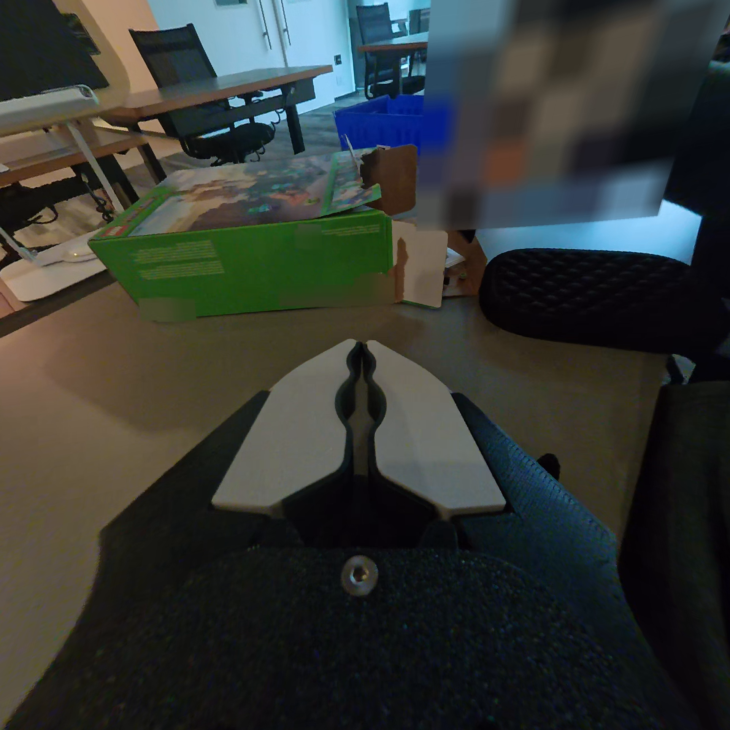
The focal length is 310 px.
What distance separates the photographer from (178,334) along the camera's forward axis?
1.033 feet

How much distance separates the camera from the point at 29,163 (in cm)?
114.0

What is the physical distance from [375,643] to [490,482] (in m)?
0.04

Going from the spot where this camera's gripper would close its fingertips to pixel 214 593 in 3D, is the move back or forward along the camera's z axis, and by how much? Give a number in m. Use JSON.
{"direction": "back", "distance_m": 0.097}

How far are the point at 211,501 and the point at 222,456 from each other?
12 mm

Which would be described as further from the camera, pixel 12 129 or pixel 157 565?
pixel 12 129

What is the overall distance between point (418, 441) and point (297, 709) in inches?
2.05

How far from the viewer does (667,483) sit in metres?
0.17

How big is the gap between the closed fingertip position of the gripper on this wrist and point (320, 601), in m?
0.11

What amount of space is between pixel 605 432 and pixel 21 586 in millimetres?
364

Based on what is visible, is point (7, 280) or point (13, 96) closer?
point (13, 96)

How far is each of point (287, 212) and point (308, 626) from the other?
28.6cm

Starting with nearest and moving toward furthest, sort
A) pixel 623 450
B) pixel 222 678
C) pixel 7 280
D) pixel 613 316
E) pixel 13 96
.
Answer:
1. pixel 222 678
2. pixel 623 450
3. pixel 613 316
4. pixel 13 96
5. pixel 7 280

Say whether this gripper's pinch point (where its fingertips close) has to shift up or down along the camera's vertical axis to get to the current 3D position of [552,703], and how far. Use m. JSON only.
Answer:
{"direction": "down", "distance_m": 0.051}

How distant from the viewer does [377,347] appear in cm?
12.0

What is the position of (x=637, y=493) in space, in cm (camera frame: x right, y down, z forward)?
(15.6, 7.3, 17.5)

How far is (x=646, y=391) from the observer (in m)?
0.22

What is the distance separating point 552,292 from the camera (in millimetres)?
269

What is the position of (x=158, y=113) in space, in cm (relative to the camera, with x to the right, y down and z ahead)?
(-96.6, -117.6, 143.5)

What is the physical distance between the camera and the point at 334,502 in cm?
7.1

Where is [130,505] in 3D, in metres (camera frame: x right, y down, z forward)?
(-0.138, 0.082, 0.180)

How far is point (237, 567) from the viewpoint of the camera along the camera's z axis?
0.163 ft

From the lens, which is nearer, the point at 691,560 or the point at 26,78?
the point at 691,560

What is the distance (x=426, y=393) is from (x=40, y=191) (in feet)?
6.16

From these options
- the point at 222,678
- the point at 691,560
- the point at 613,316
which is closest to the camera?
the point at 222,678

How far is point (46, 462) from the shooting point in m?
0.23

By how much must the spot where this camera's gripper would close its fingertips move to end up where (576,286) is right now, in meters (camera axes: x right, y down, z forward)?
(0.189, -0.061, 0.128)
